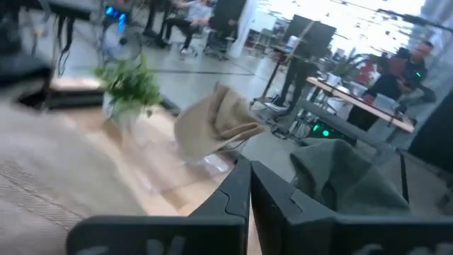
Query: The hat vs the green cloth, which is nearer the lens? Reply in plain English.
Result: It looks like the green cloth is nearer.
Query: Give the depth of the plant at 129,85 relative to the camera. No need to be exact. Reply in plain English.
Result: The plant at 129,85 sits about 52 centimetres away.
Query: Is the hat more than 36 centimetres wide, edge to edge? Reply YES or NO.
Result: NO
